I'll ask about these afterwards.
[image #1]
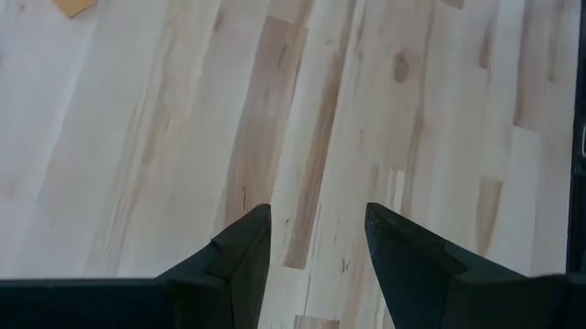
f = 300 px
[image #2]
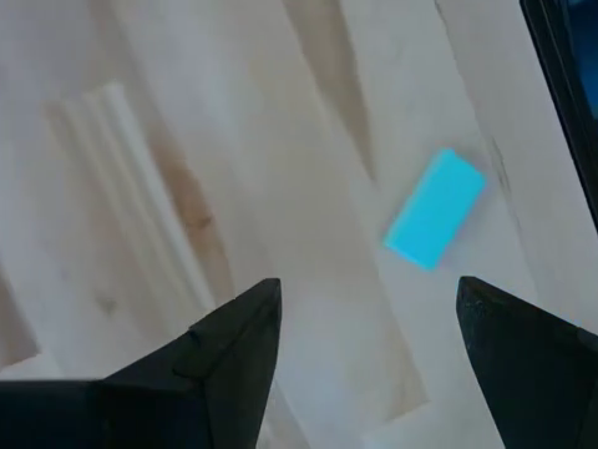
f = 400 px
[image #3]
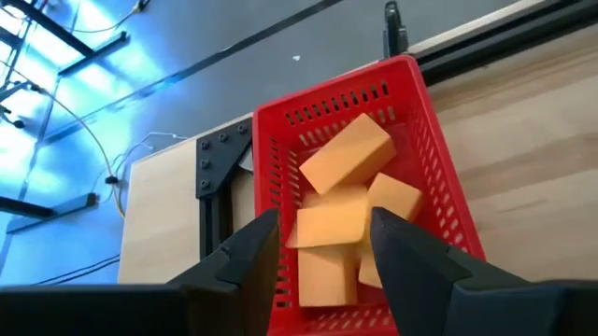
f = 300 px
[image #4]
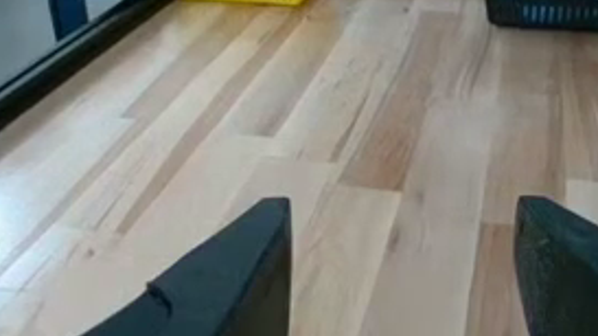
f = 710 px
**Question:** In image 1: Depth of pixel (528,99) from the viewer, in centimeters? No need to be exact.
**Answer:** 36

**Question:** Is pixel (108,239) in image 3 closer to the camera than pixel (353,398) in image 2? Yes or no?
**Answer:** No

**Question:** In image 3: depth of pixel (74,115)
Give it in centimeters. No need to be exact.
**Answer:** 209

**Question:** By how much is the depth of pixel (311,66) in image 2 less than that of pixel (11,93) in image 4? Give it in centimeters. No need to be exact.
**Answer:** 28

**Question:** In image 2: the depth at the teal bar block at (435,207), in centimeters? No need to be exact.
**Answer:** 21

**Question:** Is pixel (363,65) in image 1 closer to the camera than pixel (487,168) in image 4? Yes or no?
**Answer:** Yes

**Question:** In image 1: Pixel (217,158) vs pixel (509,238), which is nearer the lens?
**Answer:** pixel (217,158)

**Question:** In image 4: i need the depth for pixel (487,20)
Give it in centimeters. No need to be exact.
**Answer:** 59

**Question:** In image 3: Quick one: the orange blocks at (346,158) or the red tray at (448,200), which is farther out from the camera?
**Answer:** orange blocks

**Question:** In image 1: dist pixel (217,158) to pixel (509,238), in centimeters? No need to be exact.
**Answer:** 33

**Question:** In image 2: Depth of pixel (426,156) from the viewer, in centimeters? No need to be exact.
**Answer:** 23

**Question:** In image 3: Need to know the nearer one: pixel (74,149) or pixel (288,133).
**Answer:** pixel (288,133)

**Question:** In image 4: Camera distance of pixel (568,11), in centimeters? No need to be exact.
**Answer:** 55

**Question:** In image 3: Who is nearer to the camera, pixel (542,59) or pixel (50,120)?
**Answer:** pixel (542,59)

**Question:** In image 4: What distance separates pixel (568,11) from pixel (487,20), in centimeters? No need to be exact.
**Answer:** 7

